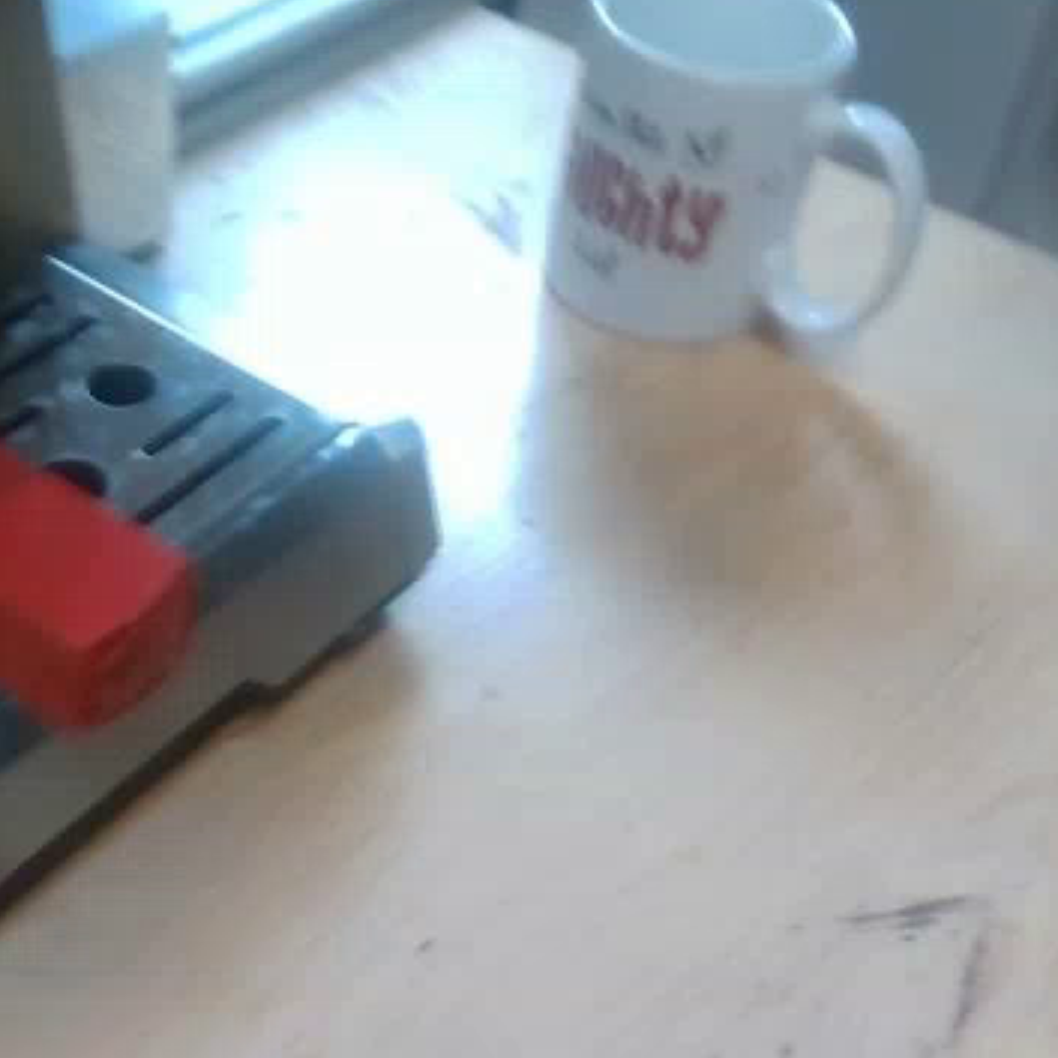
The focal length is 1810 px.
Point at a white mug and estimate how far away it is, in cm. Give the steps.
Position in the image: (717, 148)
Edges: (569, 136), (921, 171)
Apparent size = sqrt((921 - 569)^2 + (171 - 136)^2) = 354 px
Physical size: about 10.6 cm
Distance from the camera = focal length * physical size / apparent size = 1810 * 10.6 / 354 = 54.2 cm
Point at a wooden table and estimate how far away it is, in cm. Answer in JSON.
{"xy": [711, 861], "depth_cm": 43.4}
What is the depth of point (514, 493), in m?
0.52
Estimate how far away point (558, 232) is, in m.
0.59
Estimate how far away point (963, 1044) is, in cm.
40.6
